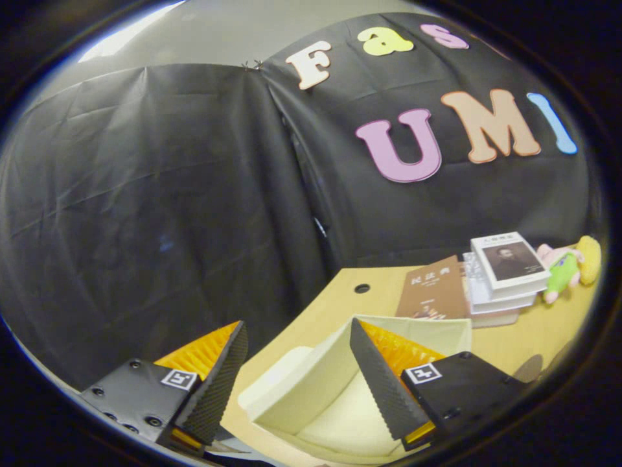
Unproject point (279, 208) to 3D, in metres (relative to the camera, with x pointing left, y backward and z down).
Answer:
(0.128, -0.863, -0.118)

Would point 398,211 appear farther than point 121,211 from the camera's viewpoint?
Yes

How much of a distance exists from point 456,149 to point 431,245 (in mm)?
452

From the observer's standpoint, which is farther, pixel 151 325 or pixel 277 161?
pixel 277 161

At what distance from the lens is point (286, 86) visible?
33.50 inches

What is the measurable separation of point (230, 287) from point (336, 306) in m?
0.346

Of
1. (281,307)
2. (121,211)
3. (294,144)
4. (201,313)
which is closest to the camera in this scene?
(121,211)

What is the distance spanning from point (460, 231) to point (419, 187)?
258mm

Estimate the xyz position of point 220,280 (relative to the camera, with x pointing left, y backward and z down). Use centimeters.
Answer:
(28.4, -61.2, 16.8)

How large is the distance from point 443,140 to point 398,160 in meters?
0.217

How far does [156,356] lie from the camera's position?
399 millimetres

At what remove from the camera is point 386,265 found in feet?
3.059

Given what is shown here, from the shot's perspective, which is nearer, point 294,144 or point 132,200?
point 132,200

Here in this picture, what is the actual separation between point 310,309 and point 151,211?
23.95 inches

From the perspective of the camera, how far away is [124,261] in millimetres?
405

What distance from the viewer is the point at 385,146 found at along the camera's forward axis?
0.746 metres

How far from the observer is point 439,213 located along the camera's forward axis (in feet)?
2.358

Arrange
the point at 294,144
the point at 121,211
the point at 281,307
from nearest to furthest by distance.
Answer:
the point at 121,211 → the point at 281,307 → the point at 294,144

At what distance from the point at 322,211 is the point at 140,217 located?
757 mm

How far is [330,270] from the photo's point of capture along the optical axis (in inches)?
40.05

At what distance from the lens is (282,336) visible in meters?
0.555

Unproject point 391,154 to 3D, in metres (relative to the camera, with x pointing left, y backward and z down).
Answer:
(-0.322, -0.748, -0.362)

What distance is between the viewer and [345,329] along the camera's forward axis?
290 mm
